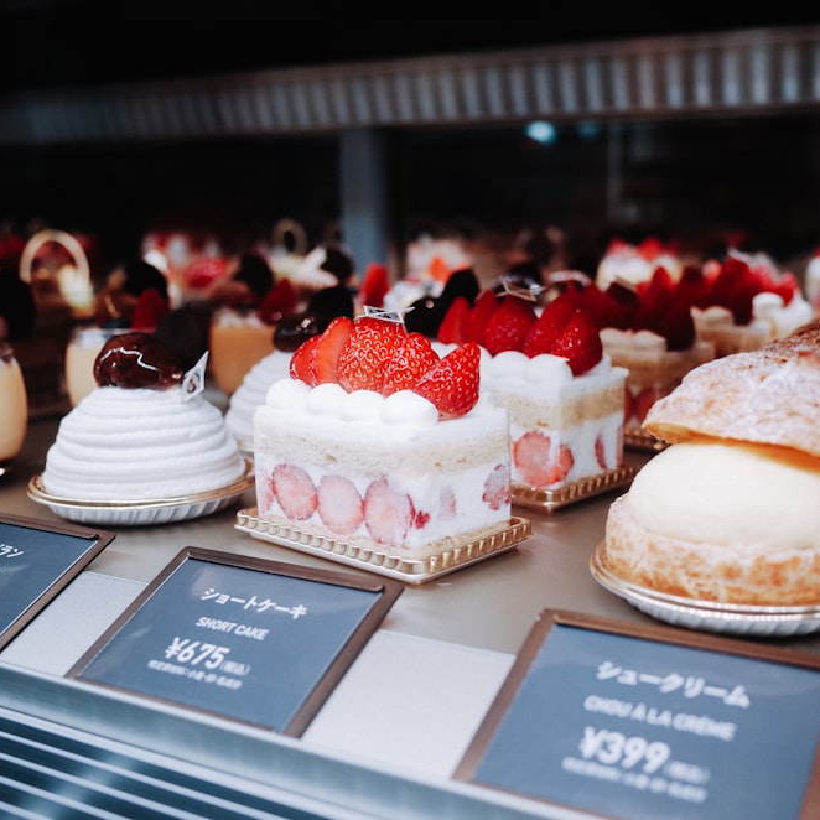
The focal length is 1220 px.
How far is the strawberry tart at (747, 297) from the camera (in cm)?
64.9
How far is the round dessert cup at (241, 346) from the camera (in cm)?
65.0
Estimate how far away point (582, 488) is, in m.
0.457
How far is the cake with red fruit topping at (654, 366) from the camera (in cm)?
54.9
